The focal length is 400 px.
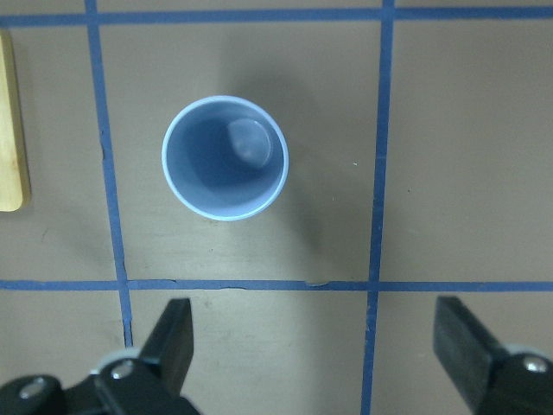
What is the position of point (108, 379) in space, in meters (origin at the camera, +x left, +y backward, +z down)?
(0.040, -0.093, 0.040)

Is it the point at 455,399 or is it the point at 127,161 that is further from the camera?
the point at 455,399

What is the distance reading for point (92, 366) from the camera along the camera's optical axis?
1.342 ft

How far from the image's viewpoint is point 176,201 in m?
0.365

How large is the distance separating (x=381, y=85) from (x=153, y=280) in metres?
0.271

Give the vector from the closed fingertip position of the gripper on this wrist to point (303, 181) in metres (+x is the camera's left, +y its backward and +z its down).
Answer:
(-0.006, -0.198, -0.061)

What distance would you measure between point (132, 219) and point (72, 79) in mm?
129

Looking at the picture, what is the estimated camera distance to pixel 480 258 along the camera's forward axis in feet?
1.213

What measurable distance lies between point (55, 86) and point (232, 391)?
0.331 meters

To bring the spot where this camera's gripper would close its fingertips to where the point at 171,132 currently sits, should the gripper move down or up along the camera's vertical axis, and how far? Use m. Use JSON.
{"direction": "up", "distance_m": 0.083}

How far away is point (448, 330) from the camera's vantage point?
13.1 centimetres

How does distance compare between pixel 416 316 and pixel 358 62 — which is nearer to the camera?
pixel 358 62

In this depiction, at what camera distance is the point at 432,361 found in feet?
1.301

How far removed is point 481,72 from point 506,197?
111 mm

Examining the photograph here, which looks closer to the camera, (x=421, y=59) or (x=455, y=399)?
(x=421, y=59)

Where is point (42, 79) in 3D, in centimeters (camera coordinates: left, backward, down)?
(20.5, -34.2, -10.8)

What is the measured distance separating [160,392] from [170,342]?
0.103ft

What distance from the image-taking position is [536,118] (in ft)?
1.110

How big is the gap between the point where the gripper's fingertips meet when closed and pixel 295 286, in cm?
22.5

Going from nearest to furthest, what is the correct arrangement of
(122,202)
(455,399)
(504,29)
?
(504,29), (122,202), (455,399)

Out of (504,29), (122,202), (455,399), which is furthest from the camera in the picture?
(455,399)

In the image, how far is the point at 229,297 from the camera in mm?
386

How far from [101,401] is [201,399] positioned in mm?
363

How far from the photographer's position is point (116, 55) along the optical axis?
336mm

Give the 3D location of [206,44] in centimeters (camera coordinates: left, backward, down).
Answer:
(6.3, -33.2, -13.3)

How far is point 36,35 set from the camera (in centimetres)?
33.4

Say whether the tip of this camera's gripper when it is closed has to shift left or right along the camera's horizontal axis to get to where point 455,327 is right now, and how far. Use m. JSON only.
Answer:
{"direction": "right", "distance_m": 0.042}
